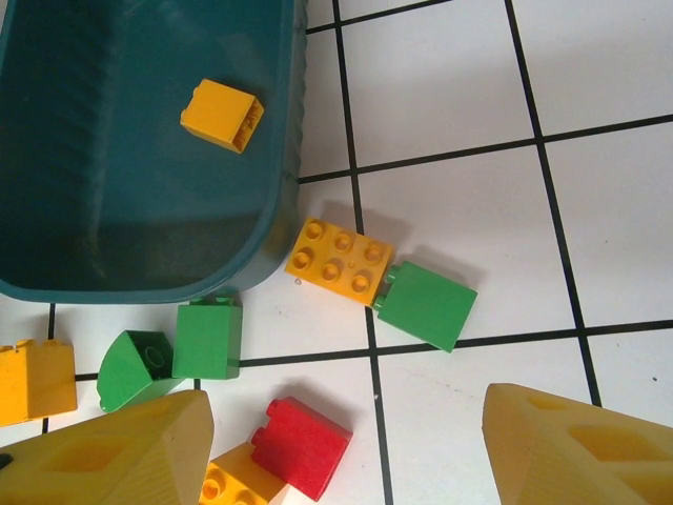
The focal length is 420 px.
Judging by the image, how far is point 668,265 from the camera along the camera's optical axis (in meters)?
0.19

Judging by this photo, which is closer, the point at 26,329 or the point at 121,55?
the point at 26,329

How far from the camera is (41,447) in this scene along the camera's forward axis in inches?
2.62

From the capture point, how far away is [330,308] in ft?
0.73

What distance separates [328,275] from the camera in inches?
8.10

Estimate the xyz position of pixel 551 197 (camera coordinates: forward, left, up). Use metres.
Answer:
(0.211, -0.110, 0.030)

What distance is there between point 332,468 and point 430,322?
0.08m

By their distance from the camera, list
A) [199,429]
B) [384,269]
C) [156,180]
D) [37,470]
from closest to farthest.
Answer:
[37,470]
[199,429]
[384,269]
[156,180]

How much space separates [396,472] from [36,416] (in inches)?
7.49

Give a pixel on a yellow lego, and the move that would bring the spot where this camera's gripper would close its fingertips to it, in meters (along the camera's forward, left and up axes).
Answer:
(221,116), offset (0.148, 0.069, 0.116)

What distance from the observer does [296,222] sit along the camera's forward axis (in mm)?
228

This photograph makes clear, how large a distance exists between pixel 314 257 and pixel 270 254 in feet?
0.08

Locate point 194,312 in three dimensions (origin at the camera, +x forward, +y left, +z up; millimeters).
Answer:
(221, 76, -30)

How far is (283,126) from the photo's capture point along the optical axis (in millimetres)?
178

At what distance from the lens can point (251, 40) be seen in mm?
265

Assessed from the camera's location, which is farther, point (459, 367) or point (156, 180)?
point (156, 180)

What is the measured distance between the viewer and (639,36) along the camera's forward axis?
0.22 metres

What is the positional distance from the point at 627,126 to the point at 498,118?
63mm

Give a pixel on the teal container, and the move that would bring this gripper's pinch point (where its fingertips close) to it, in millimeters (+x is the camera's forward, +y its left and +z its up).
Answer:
[136, 180], offset (169, 129, 83)
